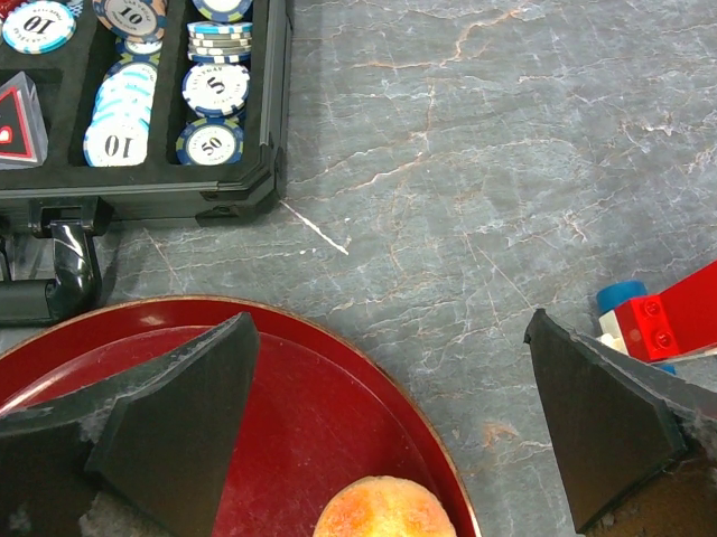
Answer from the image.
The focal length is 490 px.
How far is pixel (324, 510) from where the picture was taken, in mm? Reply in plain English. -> The range from the camera to pixel (324, 510) is 223 millimetres.
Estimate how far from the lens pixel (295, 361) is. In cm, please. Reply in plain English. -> Pixel (295, 361) sits 27.3 centimetres from the camera.
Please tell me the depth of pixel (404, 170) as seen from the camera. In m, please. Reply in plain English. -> The depth of pixel (404, 170) is 0.321 metres.
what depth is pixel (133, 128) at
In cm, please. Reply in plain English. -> The z-distance from the camera to pixel (133, 128) is 28.5 centimetres.
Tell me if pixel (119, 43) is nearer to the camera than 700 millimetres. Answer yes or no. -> Yes
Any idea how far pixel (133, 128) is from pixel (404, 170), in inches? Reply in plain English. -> The straight-line distance between pixel (133, 128) and pixel (404, 170) is 6.4 inches.
